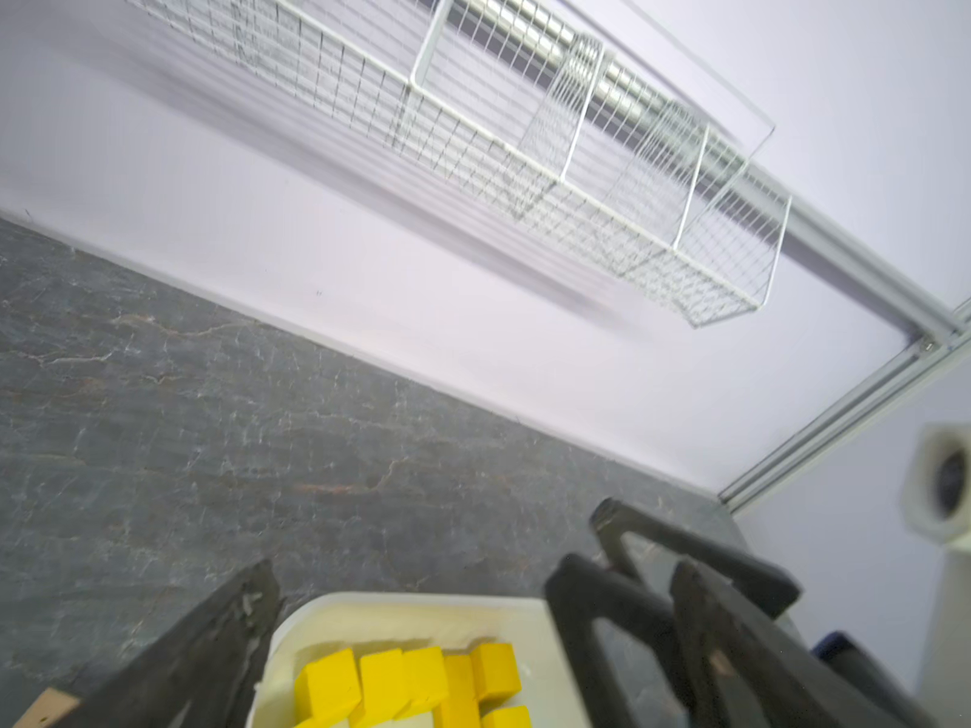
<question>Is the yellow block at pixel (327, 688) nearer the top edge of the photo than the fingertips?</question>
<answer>nope</answer>
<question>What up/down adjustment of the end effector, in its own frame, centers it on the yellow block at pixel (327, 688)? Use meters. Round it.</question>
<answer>down by 0.19</answer>
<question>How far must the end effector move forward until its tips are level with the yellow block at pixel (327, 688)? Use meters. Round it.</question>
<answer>0.08</answer>
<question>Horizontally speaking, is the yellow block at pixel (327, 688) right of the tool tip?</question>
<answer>nope</answer>
